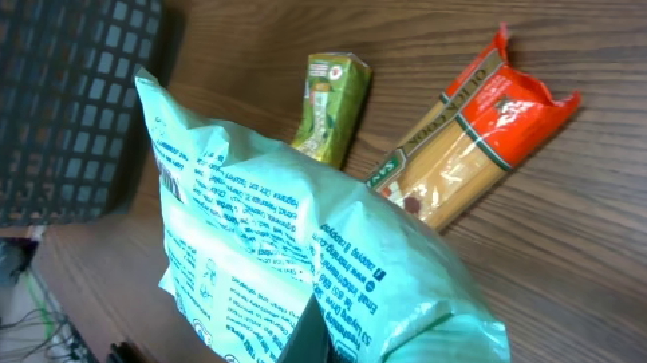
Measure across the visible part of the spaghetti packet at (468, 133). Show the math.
Real size ≈ 7.5 cm
Edge pixels: (435, 104), (510, 170)
Size in pixels = sqrt((510 - 435)^2 + (170 - 104)^2) = 100 px
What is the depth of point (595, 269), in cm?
27.9
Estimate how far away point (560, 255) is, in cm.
29.3
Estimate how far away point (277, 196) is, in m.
0.101
